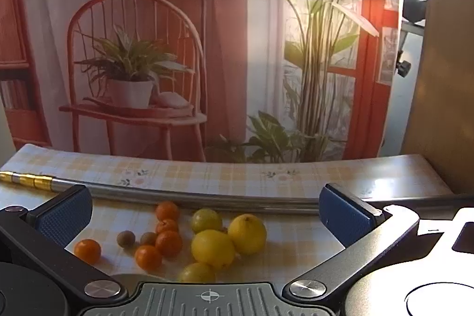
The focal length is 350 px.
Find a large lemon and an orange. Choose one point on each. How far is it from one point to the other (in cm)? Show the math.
Large lemon: at (246, 230), depth ≈ 45.0 cm
Orange: at (147, 257), depth ≈ 43.8 cm
Difference across the image ≈ 13.7 cm
Depth difference = 45.0 - 43.8 = 1.2 cm
Straight-line distance = √(difference across the image² + depth difference²) = √(13.7² + 1.2²) = 13.8 cm
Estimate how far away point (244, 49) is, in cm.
87.9
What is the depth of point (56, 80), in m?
1.027
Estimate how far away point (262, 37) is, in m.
0.854
